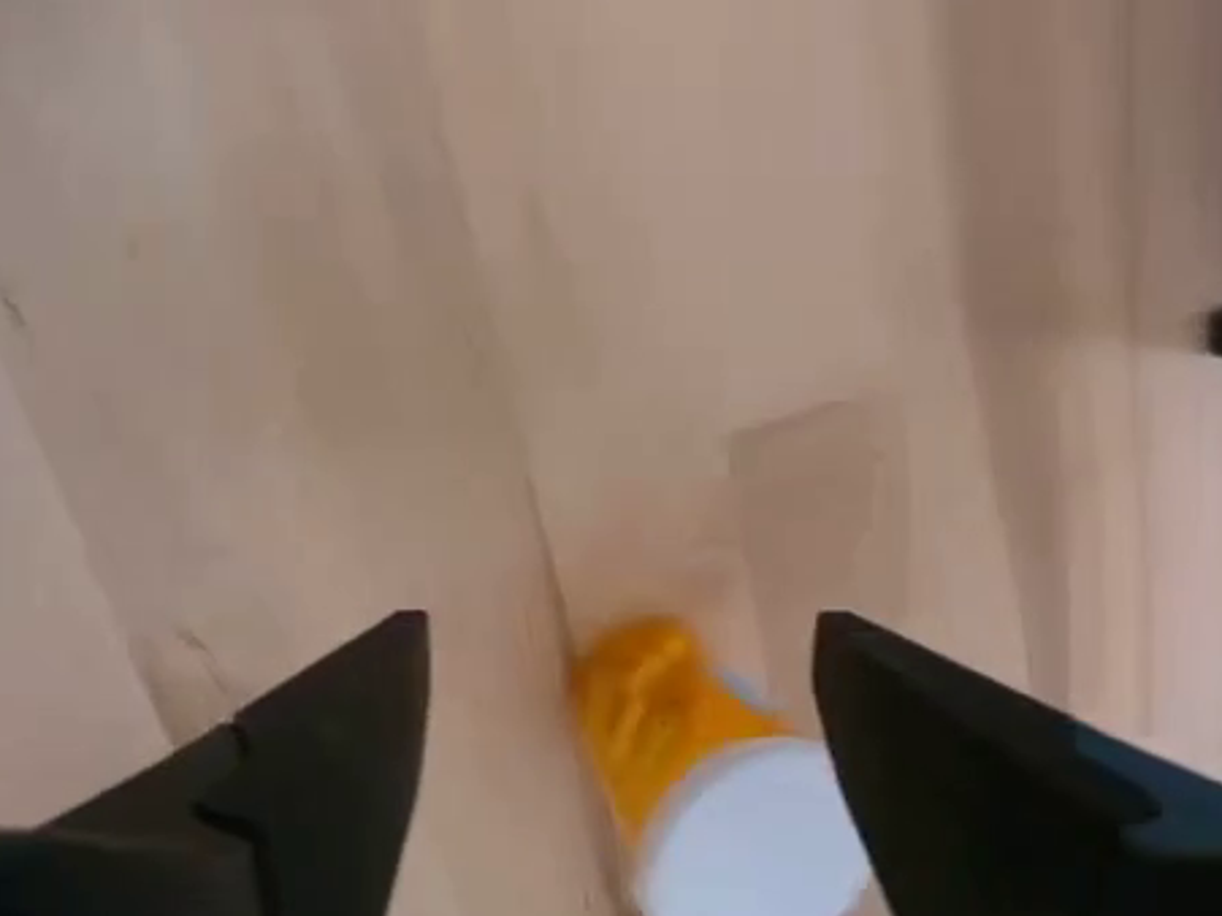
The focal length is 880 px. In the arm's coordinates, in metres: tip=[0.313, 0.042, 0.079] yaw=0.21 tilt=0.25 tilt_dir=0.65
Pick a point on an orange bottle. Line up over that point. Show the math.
Orange bottle: pixel (705, 798)
Going straight down, the gripper lands at: (507, 480)
Gap right in the picture: about 0.022 m
Gap up in the picture: about -0.041 m
Picture right, in the arm's axes = (cos(yaw), sin(yaw)) = (cos(0.21), sin(0.21)) = (0.978, 0.208)
Picture up, in the arm's axes = (-sin(yaw), cos(yaw)) = (-0.208, 0.978)
Move = gap right * picture right + gap up * picture up = 0.022 * (0.978, 0.208) + (-0.041) * (-0.208, 0.978) = (0.030, -0.036) m
Goal = tip + move = (0.313, 0.042) + (0.030, -0.036) = (0.343, 0.006) m
Length of the move = sqrt(0.030^2 + (-0.036)^2) = 0.047 m
Lined up before the move (within 0.02 m)? 0.047 >= 0.02, so no
